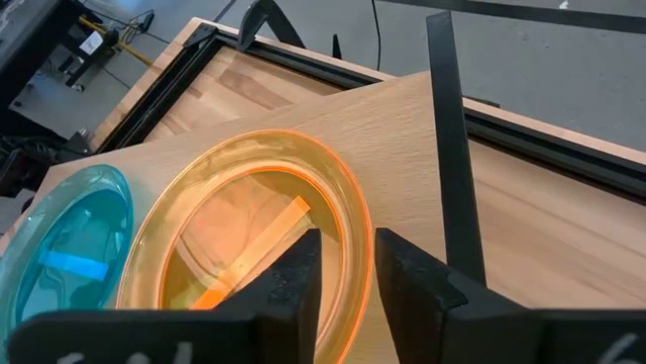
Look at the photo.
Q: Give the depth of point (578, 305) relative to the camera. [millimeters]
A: Roughly 226 mm.
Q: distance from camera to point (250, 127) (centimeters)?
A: About 24 cm from the camera.
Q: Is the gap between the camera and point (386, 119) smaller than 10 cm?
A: No
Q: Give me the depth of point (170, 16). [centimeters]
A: Point (170, 16) sits about 276 cm away.
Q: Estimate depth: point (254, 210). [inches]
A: Close to 8 in.
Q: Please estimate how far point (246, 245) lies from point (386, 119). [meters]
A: It's about 0.11 m.
